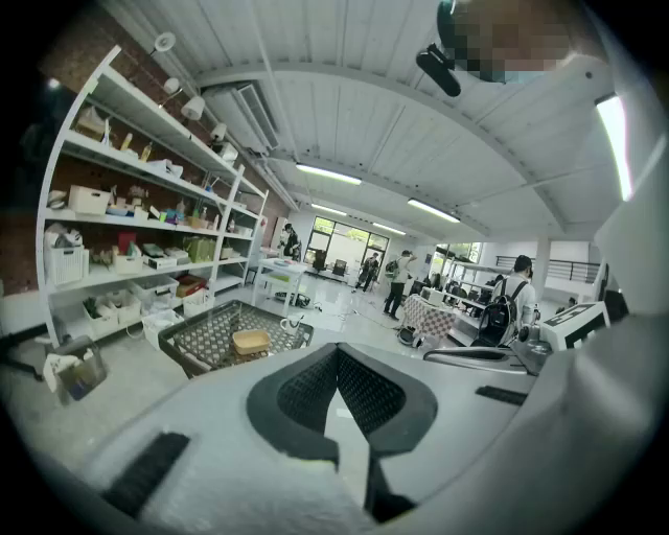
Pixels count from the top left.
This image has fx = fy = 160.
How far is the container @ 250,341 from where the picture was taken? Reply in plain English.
0.68 m.
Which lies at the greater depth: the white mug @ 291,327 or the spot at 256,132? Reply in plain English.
The spot at 256,132 is the farther one.
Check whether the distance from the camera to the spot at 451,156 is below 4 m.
Yes
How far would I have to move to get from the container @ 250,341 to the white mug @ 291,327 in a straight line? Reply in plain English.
About 0.24 m.
